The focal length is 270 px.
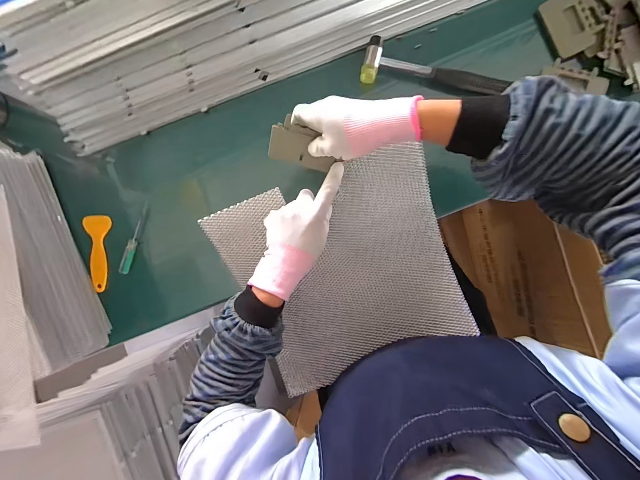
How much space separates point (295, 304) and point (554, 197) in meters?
0.369

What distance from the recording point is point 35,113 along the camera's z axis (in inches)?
20.15

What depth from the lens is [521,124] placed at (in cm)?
22.5

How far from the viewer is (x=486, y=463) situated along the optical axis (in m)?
0.196

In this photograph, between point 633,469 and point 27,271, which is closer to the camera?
point 633,469

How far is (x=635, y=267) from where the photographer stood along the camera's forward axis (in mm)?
197

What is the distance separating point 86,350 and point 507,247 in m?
0.903

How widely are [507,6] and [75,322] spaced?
2.620 feet

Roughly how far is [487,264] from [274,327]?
757 mm

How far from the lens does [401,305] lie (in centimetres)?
43.4

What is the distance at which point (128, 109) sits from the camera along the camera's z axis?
0.435m

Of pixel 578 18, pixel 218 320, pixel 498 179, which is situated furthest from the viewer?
pixel 578 18

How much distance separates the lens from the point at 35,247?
390 mm

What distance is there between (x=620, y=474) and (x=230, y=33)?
0.588 meters

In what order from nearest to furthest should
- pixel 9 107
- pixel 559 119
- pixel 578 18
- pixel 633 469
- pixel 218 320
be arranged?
pixel 633 469 < pixel 559 119 < pixel 218 320 < pixel 578 18 < pixel 9 107

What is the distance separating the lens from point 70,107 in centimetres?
42.5

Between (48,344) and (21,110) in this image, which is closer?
(48,344)

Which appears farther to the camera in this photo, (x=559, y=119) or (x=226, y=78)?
(x=226, y=78)

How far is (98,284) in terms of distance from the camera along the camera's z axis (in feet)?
1.493

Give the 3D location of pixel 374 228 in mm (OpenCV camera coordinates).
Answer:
(84, -18, 415)

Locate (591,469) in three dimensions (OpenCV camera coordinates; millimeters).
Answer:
(169, 143, 167)

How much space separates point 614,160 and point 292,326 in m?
0.424

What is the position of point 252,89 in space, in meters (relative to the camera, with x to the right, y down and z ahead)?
(-0.109, -0.245, 0.436)
